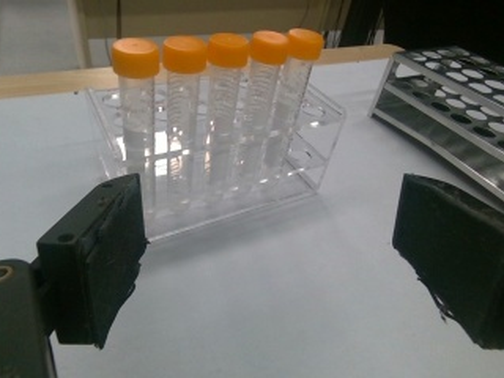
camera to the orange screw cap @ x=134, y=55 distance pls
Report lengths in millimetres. 144 millimetres
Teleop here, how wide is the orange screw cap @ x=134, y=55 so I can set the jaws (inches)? 0.8 inches
